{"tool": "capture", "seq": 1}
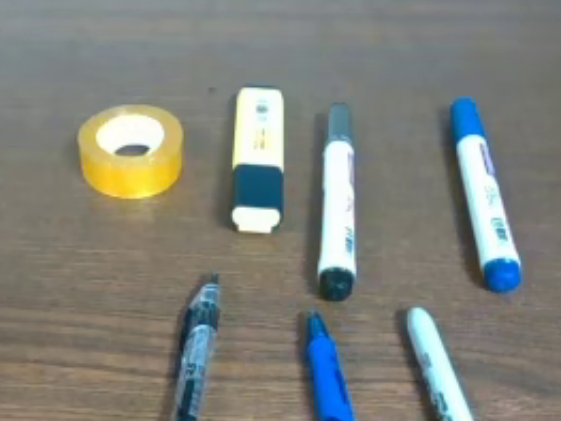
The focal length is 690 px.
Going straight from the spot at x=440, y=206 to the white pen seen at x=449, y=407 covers 12.8 centimeters.
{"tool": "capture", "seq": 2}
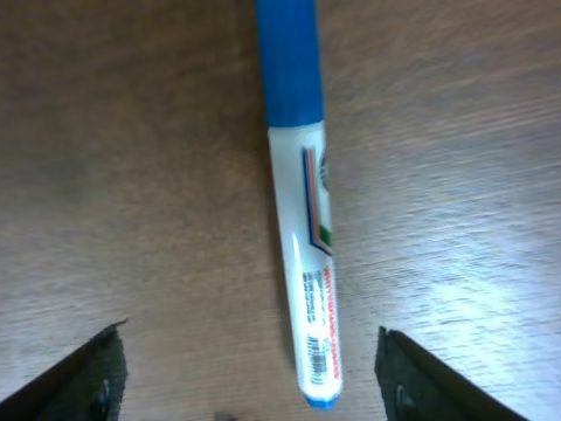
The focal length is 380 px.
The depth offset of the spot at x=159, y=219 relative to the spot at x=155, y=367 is -2.4 centimeters.
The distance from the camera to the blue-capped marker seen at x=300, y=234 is 11.1 centimeters.
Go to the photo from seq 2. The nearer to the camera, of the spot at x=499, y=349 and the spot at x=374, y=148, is the spot at x=374, y=148.
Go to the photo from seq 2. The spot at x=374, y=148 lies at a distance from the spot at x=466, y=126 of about 2.7 centimeters.
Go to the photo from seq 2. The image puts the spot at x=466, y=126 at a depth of 11.4 centimeters.
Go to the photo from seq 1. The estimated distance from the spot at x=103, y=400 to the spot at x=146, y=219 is 10.4 centimeters.
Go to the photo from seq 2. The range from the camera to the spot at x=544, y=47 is 10.7 centimeters.
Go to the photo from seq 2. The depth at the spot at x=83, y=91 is 10.9 centimeters.
